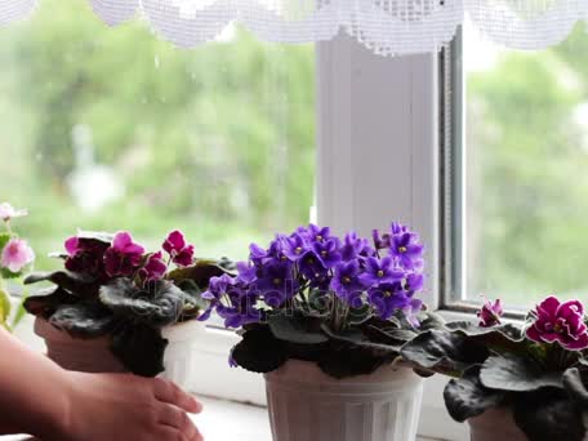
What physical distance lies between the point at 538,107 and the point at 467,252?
0.30 meters

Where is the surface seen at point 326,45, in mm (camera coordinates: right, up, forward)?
(45, 242, 1243)

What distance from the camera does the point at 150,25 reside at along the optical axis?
1.06m

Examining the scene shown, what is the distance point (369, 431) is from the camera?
95 centimetres

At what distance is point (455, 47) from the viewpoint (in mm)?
1205

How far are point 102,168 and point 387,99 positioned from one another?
1.28 meters

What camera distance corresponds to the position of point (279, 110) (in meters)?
1.52

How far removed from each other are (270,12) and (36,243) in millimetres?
1392

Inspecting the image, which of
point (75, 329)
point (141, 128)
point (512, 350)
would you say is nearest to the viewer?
point (512, 350)

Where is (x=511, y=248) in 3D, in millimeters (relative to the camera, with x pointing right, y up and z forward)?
(334, -43, 1393)

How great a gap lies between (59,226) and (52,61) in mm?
424

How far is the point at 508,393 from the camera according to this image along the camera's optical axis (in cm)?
81

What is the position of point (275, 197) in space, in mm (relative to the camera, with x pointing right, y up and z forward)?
(-34, 41, 1645)

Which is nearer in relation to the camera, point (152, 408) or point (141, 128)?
point (152, 408)

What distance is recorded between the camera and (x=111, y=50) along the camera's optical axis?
85.8 inches

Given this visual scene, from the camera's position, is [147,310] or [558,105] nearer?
[147,310]

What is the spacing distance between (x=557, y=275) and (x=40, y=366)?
0.86m

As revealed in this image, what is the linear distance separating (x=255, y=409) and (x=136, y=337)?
39 centimetres

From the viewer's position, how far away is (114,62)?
85.6 inches

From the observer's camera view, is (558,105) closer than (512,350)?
No

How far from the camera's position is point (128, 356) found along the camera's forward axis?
105cm

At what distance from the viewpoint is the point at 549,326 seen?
2.75 feet

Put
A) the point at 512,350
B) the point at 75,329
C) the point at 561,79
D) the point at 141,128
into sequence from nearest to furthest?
the point at 512,350 → the point at 75,329 → the point at 561,79 → the point at 141,128
